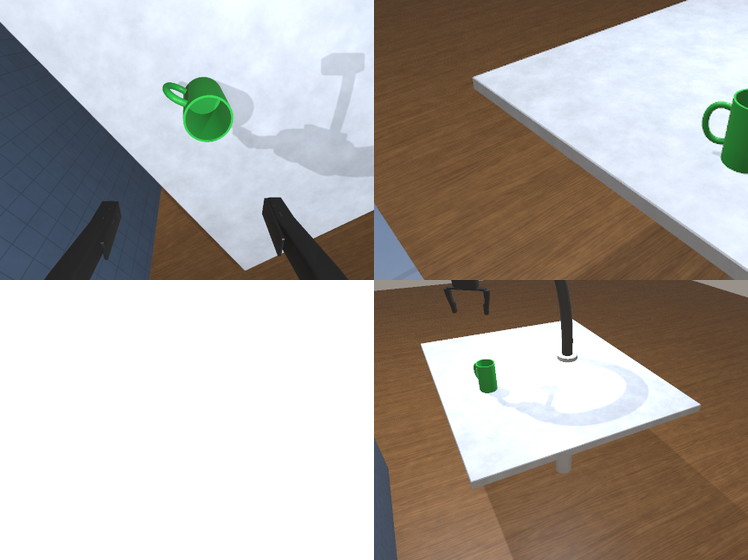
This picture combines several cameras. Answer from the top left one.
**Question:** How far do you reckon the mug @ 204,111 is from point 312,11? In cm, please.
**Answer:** 21.8

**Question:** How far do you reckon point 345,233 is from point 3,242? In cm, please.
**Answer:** 173.5

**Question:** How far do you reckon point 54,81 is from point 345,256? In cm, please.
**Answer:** 196.0

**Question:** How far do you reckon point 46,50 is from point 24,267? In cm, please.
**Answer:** 45.8

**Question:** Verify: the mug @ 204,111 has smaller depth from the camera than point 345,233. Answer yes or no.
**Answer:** Yes

